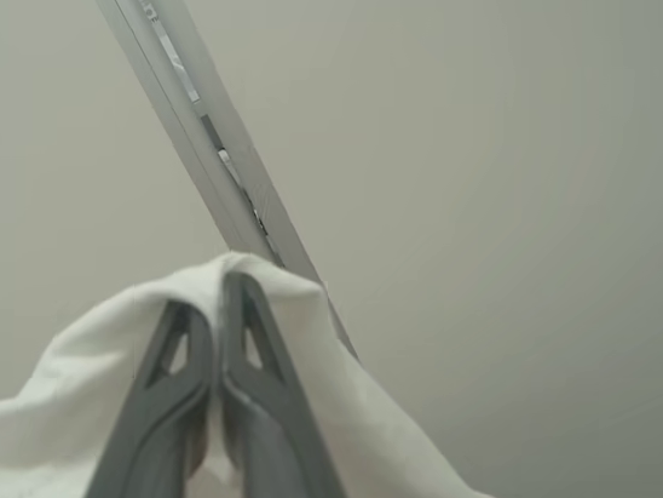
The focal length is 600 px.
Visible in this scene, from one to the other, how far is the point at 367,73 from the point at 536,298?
28.4 cm

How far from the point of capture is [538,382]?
0.694m

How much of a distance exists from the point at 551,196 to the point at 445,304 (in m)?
0.150

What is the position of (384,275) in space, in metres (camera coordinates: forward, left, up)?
(0.661, -0.050, -0.028)

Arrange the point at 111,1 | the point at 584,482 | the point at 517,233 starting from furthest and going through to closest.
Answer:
the point at 584,482
the point at 517,233
the point at 111,1

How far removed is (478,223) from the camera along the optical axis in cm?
63.1

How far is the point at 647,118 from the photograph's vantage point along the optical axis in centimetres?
57.9

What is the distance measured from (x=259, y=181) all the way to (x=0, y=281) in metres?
0.358

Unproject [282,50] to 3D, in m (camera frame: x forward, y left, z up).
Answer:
(0.573, 0.049, 0.193)

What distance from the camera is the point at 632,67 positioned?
56.3 centimetres

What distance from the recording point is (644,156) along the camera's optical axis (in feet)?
1.946

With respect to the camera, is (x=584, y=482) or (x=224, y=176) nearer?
(x=224, y=176)

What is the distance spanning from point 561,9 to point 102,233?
511 millimetres

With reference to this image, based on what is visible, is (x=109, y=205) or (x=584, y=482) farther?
(x=584, y=482)

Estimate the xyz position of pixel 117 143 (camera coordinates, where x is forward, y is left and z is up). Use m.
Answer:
(0.611, 0.232, 0.112)

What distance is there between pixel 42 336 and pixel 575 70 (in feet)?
2.144

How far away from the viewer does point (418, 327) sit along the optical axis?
683mm

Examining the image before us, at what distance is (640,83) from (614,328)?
0.793 ft

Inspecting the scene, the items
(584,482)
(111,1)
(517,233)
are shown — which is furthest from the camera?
(584,482)

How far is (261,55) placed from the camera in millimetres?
576

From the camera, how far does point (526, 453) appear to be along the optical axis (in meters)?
0.733

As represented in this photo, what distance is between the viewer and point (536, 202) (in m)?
0.618

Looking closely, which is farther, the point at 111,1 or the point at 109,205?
the point at 109,205
